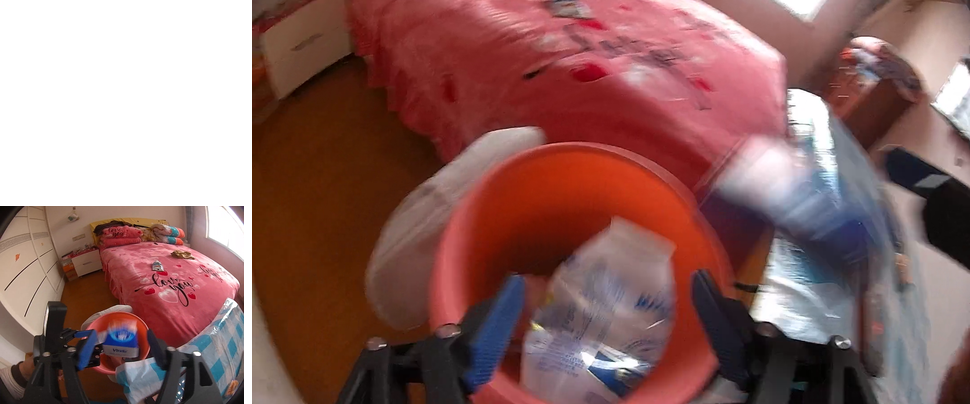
The segment joining the pink bedspread at [167, 312] and the crumpled brown-gold wrapper at [182, 254] has a length of 0.898 m.
Straight-line distance, the small blue wrapper at [158, 266] to the white nightstand at [86, 263]: 1.329 m.
Point [162, 320] and point [81, 269] sit about 1.659 m from each other.
Between the white nightstand at [86, 263] and the small blue wrapper at [158, 266], the one more in the foreground is the small blue wrapper.
The estimated distance from point [132, 247] to point [108, 346] is 1.404 m.
